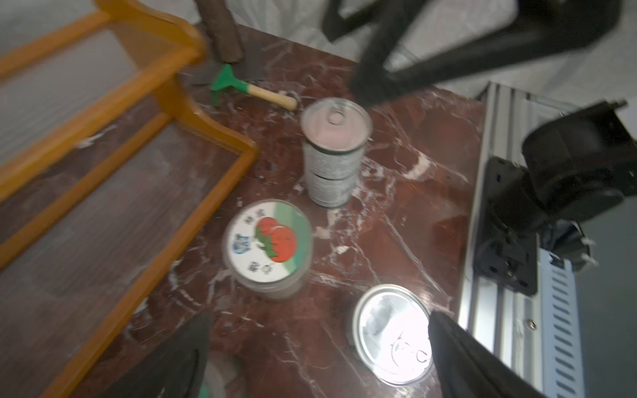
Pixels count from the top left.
Input: Give the two-axis move, ignoring depth, that centers the gripper on the tall tin seen at (334, 122). Answer in m.
Output: 0.020 meters right / 0.046 meters up
Input: Question for the scene: gripper goes 0.3 meters ahead in its facing direction — is the tall tin seen at (334, 122) still beyond it?
Output: no
